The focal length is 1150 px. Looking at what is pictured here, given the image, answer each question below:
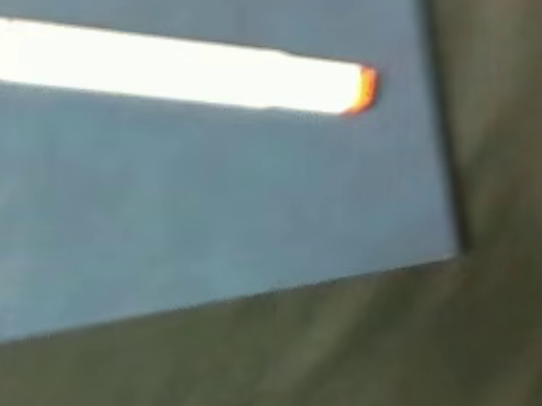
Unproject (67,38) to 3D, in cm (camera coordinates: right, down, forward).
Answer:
(-6.4, -5.2, 36.3)

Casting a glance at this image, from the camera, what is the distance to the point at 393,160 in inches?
15.26

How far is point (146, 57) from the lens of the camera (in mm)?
363

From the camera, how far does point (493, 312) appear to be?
1.315 feet

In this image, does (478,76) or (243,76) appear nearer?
(243,76)

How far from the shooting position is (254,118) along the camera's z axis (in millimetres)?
379

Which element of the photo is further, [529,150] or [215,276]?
[529,150]

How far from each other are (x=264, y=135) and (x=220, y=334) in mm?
69

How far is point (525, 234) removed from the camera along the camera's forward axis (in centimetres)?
40.3

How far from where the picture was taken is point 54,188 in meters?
0.371

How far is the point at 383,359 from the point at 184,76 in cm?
11.8

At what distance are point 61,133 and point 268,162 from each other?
0.224ft

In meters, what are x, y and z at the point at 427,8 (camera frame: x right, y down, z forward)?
(0.051, -0.064, 0.399)

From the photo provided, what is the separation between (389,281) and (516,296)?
44 millimetres

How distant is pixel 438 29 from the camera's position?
0.401 metres

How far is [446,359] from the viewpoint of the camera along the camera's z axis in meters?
0.398

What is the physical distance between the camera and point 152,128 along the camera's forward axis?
0.375 metres

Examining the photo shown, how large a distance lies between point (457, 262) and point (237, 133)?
88 mm

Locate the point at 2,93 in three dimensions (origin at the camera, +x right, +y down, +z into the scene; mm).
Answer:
(-87, -36, 371)

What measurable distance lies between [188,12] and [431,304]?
5.02 inches

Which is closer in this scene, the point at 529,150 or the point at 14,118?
the point at 14,118
